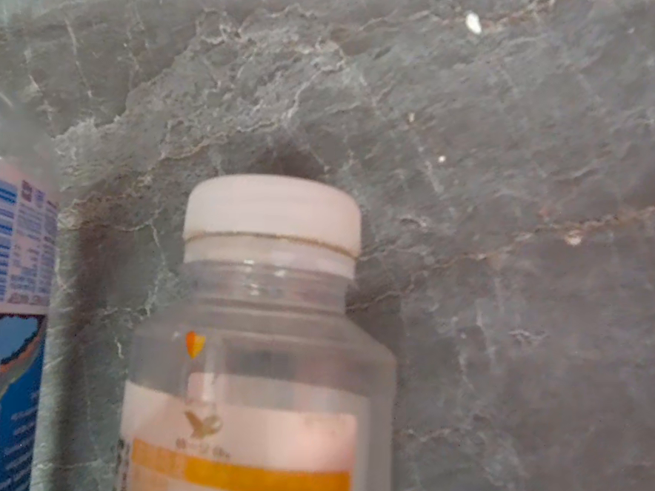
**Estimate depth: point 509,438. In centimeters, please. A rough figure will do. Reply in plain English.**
The camera sees point 509,438 at a depth of 14 centimeters.

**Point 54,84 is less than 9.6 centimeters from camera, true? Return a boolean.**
False

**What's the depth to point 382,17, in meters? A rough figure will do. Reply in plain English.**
Point 382,17 has a depth from the camera of 0.16 meters.

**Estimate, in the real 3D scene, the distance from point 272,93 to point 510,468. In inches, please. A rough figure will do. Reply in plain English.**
Measured in 3D, the distance from point 272,93 to point 510,468 is 5 inches.

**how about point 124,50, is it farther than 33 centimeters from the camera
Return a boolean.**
False

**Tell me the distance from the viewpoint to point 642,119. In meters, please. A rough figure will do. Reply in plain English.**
The estimated depth of point 642,119 from the camera is 0.16 meters.

